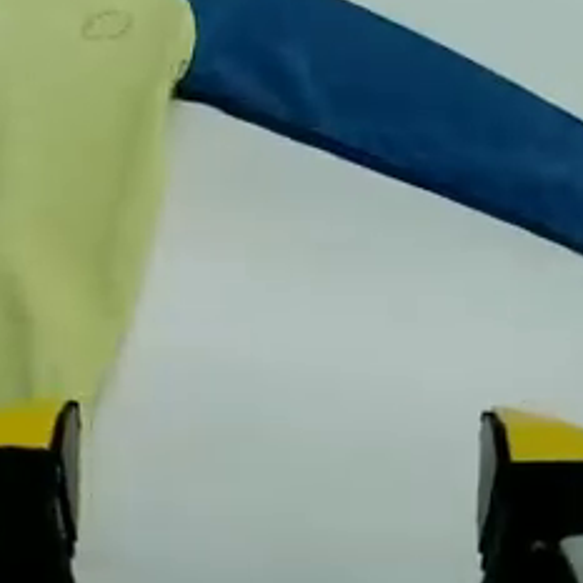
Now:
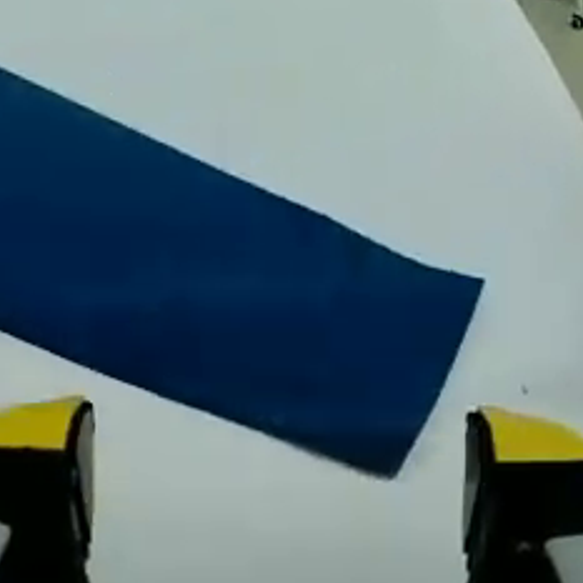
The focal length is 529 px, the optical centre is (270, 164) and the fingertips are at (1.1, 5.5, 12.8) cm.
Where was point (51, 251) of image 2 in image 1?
[433, 129]
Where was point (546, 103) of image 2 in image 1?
out of view
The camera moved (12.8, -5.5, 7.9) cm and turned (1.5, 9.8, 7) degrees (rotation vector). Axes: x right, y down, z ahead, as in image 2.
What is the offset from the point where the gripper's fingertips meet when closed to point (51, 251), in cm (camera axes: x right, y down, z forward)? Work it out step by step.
Match in image 1: (433, 129)
Lens distortion: too large to triangulate
Depth by eye: about 20.4 cm
Right of the camera: about -9.1 cm
Down from the camera: about 3.6 cm
From the fingertips = (right, down, depth) - fingertips = (-9.1, 3.6, 20.4) - (1.1, 5.5, 12.8) = (-10.2, -1.9, 7.6) cm
Would the fingertips close on that exact spot? no
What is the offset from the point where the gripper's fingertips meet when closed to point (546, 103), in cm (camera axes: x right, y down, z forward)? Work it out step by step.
Match in image 1: out of view, so can't triangulate
Depth by eye: about 29.2 cm
Right of the camera: about 16.9 cm
Down from the camera: about -3.8 cm
From the fingertips = (right, down, depth) - fingertips = (16.9, -3.8, 29.2) - (1.1, 5.5, 12.8) = (15.8, -9.3, 16.4) cm
Would the fingertips close on that exact spot? no
